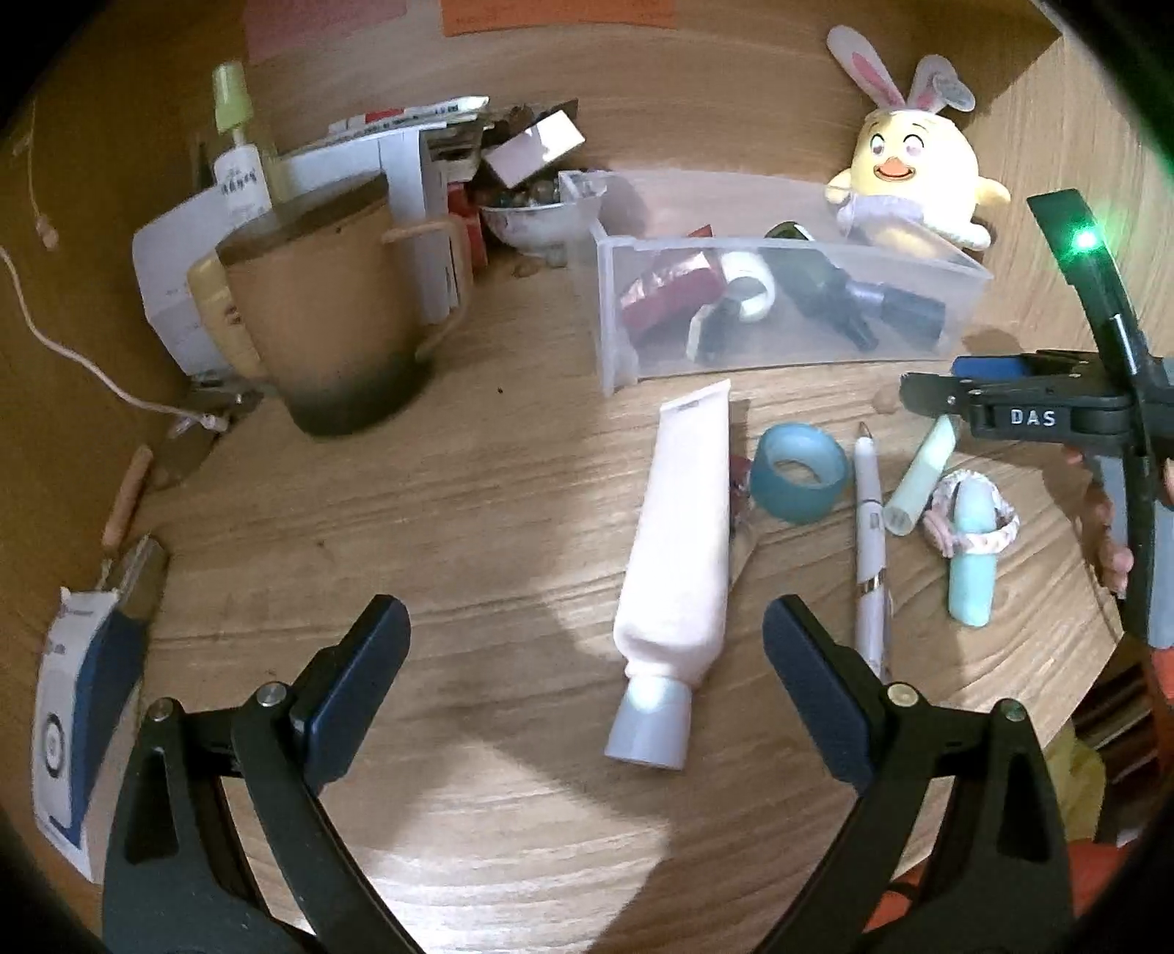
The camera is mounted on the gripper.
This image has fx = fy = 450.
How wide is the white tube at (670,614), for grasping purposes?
3.1 centimetres
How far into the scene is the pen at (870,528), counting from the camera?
14.4 centimetres
